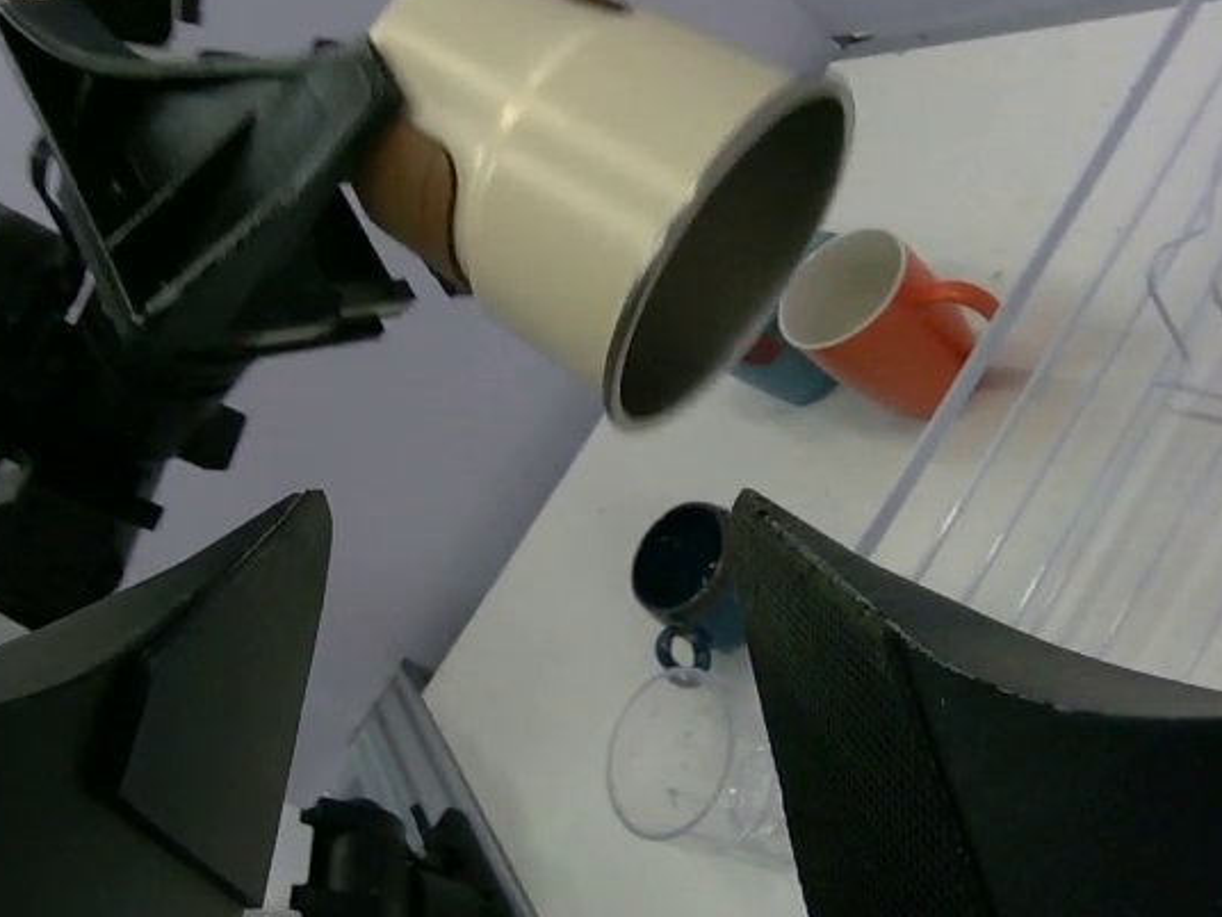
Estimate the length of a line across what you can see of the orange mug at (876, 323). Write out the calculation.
Actual size ~ 7.8 cm
Edges: (841, 382), (916, 256)
Size in the image = sqrt((916 - 841)**2 + (382 - 256)**2) = 147 px
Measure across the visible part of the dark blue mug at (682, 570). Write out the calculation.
Actual size ~ 9.6 cm
Edges: (673, 509), (696, 665)
Size in the image = sqrt((696 - 673)**2 + (665 - 509)**2) = 158 px
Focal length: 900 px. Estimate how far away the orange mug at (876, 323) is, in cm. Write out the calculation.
Depth = focal length * actual size / size in the image = 900 * 7.8 / 147 = 47.8 cm
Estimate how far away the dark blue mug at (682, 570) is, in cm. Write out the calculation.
Depth = focal length * actual size / size in the image = 900 * 9.6 / 158 = 54.7 cm
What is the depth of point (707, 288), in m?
0.20
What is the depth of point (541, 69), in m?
0.16
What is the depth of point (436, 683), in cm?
80.0
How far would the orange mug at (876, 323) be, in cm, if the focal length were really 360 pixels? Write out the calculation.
Depth = focal length * actual size / size in the image = 360 * 7.8 / 147 = 19.1 cm
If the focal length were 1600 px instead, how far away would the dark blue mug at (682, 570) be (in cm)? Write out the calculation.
Depth = focal length * actual size / size in the image = 1600 * 9.6 / 158 = 97.2 cm
